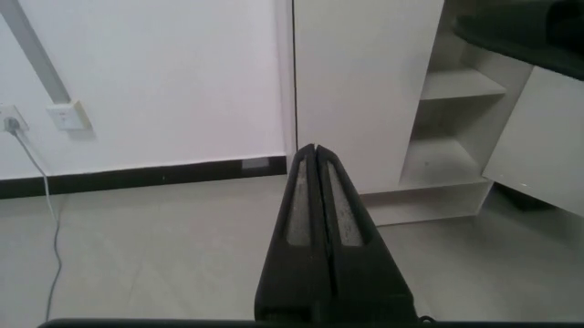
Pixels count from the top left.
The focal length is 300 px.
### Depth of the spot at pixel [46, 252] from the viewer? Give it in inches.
approx. 26 in

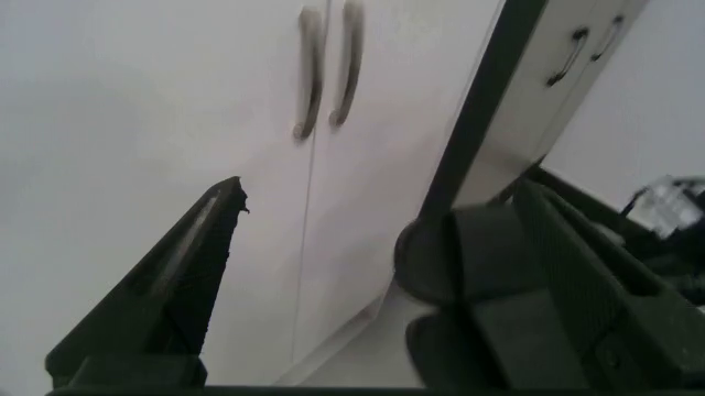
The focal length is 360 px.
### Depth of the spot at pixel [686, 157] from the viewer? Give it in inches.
approx. 35 in

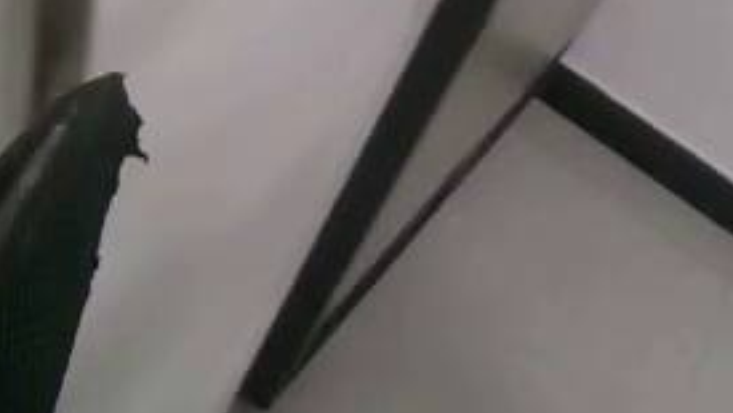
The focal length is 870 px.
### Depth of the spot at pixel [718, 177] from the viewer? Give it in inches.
approx. 42 in

